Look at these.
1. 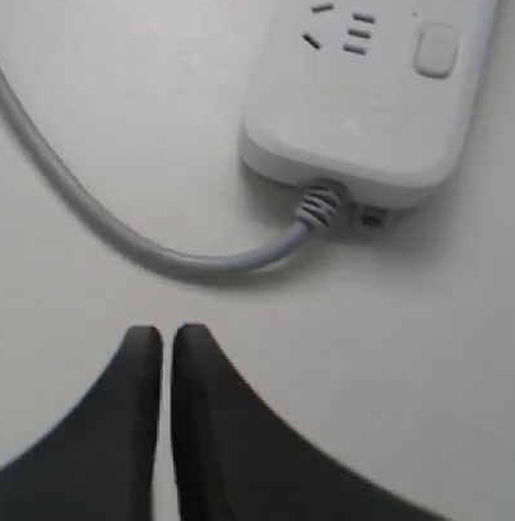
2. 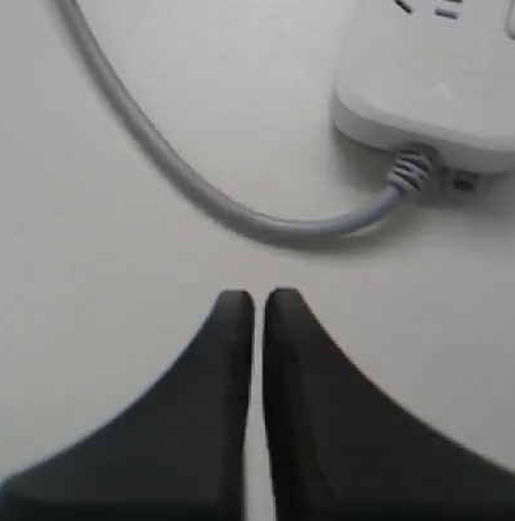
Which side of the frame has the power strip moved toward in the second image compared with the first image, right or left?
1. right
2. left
1.
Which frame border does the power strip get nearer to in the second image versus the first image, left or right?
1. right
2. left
1.
